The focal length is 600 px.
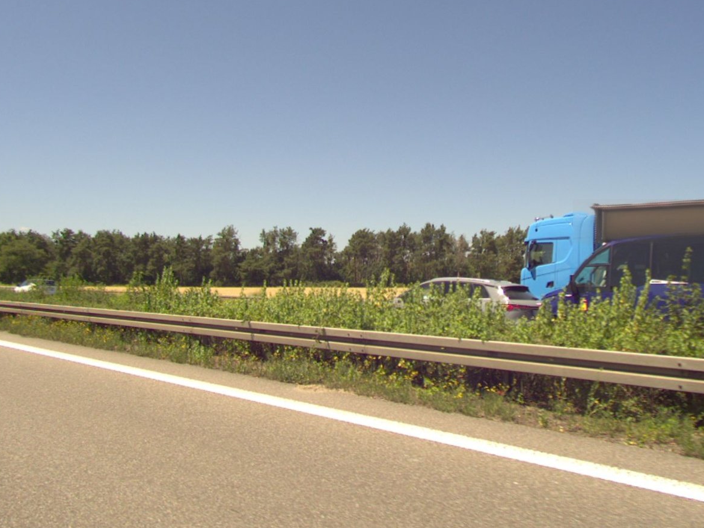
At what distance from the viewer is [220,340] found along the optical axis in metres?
10.5

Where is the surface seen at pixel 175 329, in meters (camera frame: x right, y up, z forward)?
(-3.14, -1.12, 10.70)

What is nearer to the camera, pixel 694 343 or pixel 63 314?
pixel 694 343

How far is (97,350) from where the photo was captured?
11535mm

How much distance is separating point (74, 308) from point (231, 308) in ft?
17.4

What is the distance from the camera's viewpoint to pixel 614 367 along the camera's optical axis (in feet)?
18.6

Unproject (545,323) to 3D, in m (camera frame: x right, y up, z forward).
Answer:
(2.51, -0.75, 7.72)

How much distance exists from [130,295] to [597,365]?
11761 mm

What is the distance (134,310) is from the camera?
13.0m

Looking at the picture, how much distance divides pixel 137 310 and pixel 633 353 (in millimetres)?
9320

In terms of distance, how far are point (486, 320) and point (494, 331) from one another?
2.74ft

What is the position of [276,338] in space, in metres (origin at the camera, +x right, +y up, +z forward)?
(-1.11, -1.08, 8.87)

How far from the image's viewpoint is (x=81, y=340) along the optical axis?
12174 mm

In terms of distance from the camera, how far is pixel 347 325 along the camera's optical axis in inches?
337

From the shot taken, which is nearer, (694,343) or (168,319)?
(694,343)

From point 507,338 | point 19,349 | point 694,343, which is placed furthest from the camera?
point 19,349

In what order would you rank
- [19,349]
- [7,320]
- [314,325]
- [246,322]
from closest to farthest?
[314,325] → [246,322] → [19,349] → [7,320]

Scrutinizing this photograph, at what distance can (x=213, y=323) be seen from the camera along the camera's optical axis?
991cm

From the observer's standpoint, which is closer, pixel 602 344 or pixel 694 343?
pixel 694 343

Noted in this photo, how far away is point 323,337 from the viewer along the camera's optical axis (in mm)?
8238

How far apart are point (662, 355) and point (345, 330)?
3.83m

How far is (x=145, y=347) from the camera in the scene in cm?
1169

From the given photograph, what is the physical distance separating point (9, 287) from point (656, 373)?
74.6 feet
